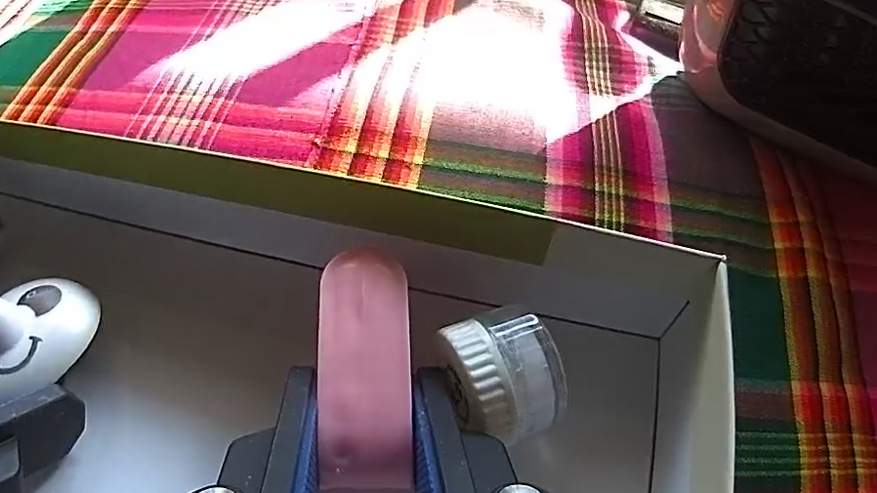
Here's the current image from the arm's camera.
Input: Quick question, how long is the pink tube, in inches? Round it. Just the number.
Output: 2
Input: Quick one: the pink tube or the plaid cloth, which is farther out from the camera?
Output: plaid cloth
